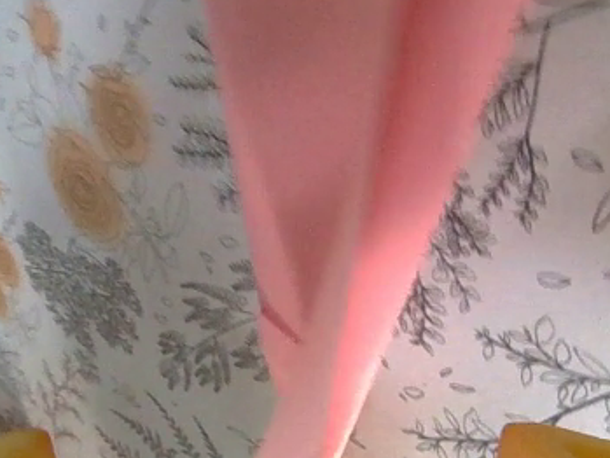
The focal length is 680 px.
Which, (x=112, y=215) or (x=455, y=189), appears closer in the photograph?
(x=455, y=189)

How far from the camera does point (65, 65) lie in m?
0.198

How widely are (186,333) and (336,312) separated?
0.080 metres

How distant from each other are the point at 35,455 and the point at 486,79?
88mm

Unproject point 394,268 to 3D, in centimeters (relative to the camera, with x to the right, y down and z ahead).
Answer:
(1.8, 0.8, 14.4)

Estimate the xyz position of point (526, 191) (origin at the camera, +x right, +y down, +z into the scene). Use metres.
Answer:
(0.038, -0.006, 0.118)

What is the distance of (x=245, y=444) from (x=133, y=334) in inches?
2.23

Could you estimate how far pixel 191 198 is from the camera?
18.5 cm

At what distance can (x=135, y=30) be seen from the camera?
0.169 meters

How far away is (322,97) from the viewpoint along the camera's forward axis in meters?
0.136

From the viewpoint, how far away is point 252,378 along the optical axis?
0.204 metres

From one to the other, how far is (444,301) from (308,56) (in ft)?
0.186

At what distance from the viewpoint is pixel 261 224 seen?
0.541ft

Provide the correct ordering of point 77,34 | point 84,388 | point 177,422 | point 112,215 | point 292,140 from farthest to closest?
point 84,388 > point 177,422 > point 112,215 > point 77,34 > point 292,140

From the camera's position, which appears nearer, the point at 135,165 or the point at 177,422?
the point at 135,165

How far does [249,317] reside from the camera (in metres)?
0.191

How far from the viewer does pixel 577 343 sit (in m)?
0.125

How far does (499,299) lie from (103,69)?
12.1 cm

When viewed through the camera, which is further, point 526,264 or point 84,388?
point 84,388

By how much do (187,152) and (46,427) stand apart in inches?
10.03

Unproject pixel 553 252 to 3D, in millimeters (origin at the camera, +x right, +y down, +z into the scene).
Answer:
(43, 4, 120)

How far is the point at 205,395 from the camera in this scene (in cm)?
22.9

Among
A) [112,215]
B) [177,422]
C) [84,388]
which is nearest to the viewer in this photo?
[112,215]
